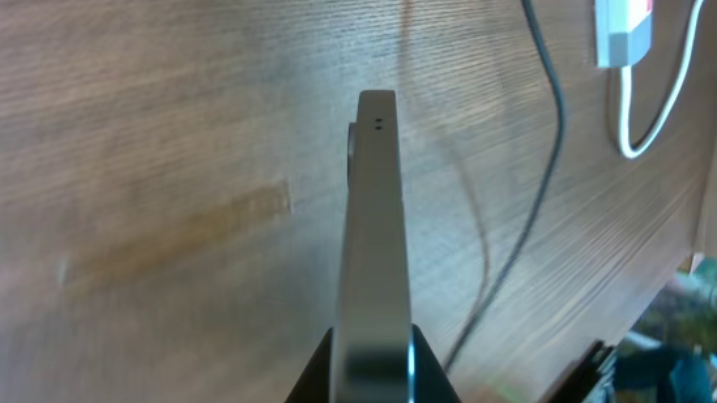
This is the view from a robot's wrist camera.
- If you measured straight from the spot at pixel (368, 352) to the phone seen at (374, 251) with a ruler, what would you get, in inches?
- Approx. 0.7 inches
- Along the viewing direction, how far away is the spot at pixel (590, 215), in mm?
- Approx. 411 millimetres
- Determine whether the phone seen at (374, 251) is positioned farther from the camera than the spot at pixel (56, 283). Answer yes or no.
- No
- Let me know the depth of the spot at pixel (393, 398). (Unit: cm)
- Approx. 6.2 centimetres
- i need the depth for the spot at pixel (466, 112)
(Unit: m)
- Approx. 0.255 metres
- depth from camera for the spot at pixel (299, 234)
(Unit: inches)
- Approx. 7.9 inches
